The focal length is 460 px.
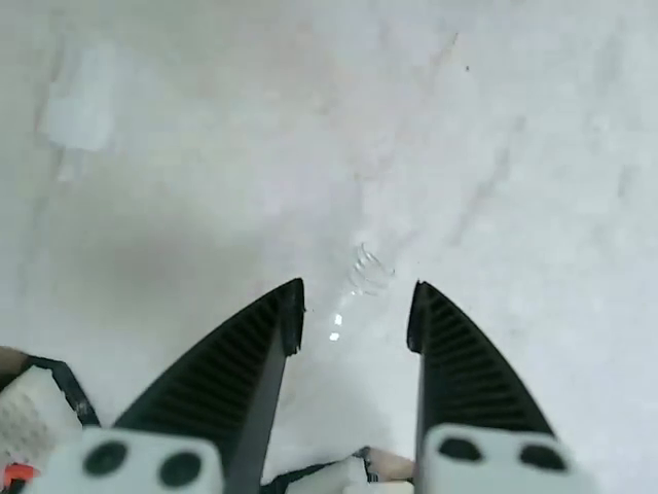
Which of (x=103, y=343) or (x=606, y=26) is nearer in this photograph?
(x=606, y=26)

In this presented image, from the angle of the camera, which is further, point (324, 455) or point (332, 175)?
point (324, 455)

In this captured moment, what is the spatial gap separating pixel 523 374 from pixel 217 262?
0.158m

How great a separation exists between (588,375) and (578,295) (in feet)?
0.160

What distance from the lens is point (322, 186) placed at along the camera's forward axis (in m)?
0.192

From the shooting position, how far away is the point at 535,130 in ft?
0.587

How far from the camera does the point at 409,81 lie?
173 mm

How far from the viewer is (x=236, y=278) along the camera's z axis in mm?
209

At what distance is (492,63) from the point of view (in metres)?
0.168

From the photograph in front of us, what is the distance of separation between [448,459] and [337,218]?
133 millimetres

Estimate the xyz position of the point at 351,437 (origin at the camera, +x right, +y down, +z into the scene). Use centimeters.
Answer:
(0.8, 10.5, 25.5)

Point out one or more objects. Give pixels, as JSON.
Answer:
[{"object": "clear uncapped bottle", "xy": [366, 270]}]

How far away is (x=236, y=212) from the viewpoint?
7.73 inches

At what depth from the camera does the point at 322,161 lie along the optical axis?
7.36 inches

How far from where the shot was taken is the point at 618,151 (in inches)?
7.11

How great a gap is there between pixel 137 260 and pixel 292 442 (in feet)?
0.431

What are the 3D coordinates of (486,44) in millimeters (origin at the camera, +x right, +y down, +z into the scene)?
(54, -73, 167)
